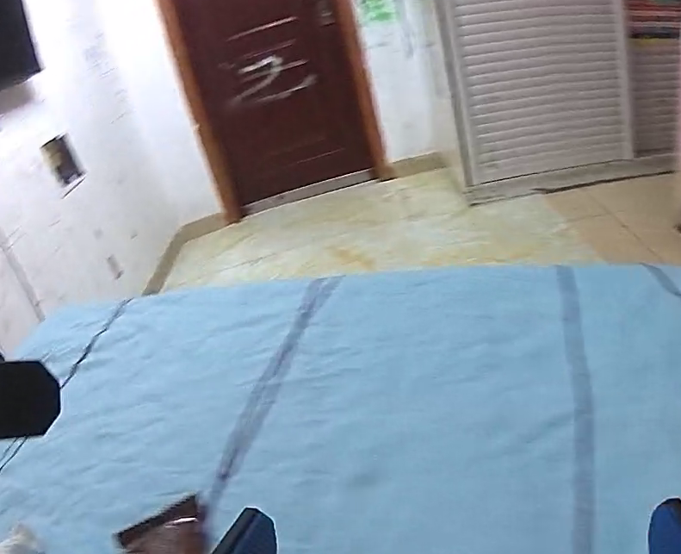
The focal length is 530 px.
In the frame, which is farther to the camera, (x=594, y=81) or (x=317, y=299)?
(x=594, y=81)

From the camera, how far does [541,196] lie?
2.14 meters

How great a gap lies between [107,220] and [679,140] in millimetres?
2194

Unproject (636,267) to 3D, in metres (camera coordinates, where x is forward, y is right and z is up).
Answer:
(0.290, 0.180, 0.011)

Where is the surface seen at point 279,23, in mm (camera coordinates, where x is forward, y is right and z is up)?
(2402, -353, 1252)

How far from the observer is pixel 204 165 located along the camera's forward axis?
2700mm

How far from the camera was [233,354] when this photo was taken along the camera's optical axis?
0.33 m

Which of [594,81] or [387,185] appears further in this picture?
[387,185]

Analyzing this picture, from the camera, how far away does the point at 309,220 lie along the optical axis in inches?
100.08

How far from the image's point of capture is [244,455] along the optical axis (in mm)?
251

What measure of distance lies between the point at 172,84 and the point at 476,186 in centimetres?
157.9

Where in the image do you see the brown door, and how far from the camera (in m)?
[261, 35], 2.426 m

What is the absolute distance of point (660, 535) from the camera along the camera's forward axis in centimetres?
8.5

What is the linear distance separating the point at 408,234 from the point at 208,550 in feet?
6.44

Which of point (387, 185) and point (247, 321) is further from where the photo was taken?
point (387, 185)

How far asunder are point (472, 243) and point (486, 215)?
0.763 ft

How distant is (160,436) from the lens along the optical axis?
0.934 ft

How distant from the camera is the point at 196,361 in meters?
0.34
